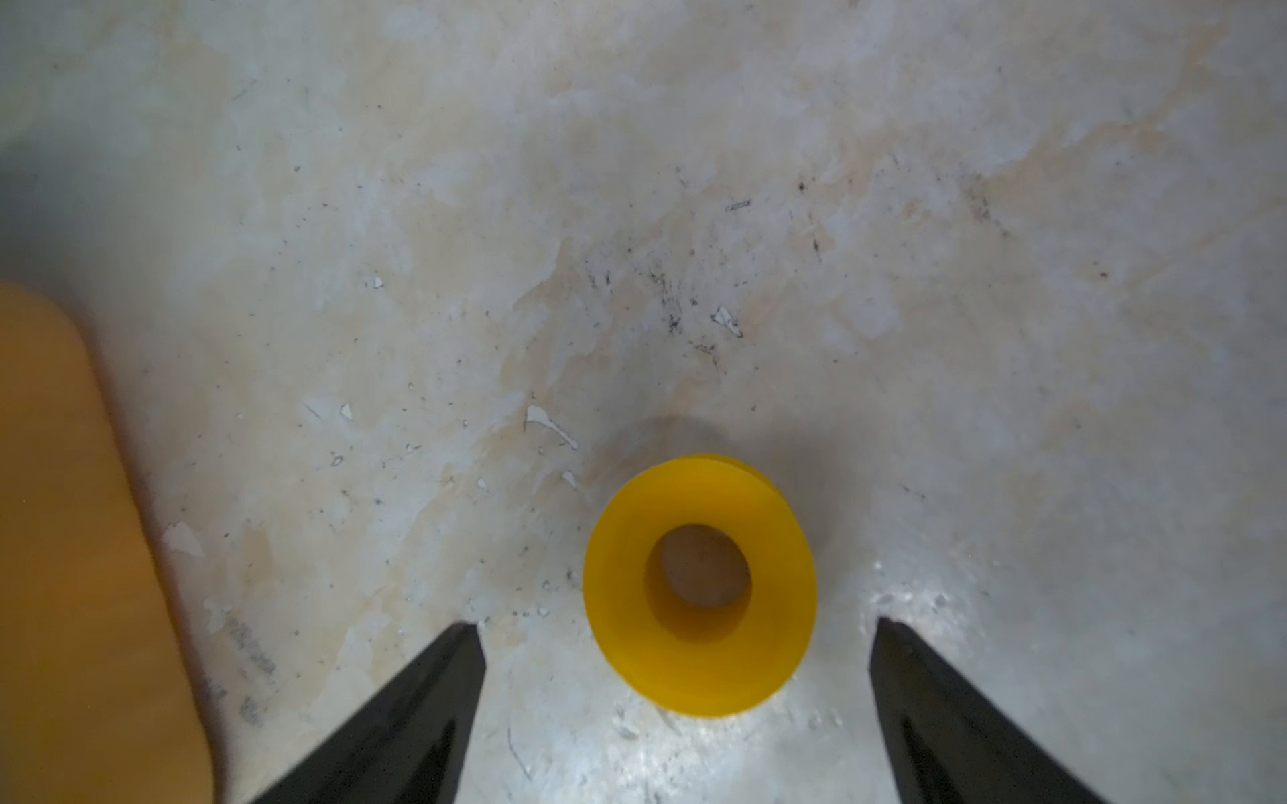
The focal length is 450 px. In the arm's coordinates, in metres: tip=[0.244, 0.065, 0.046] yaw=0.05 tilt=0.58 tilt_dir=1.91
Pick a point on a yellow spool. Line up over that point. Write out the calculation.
Yellow spool: at (704, 660)
Where the gripper would land: (677, 610)
Gap right in the picture ≈ 0.008 m
Gap up in the picture ≈ -0.008 m
Picture right, in the arm's axes = (cos(yaw), sin(yaw)) = (cos(0.05), sin(0.05)) = (0.999, 0.050)
Picture up, in the arm's axes = (-sin(yaw), cos(yaw)) = (-0.050, 0.999)
Move = gap right × picture right + gap up × picture up = 0.008 × (0.999, 0.050) + (-0.008) × (-0.050, 0.999) = (0.008, -0.008) m
New position = tip + move = (0.244, 0.065) + (0.008, -0.008) = (0.252, 0.057) m
Length of the move = √(0.008² + (-0.008)²) = 0.011 m
Lined up before the move (within 0.02 m)? 0.011 < 0.02, so yes
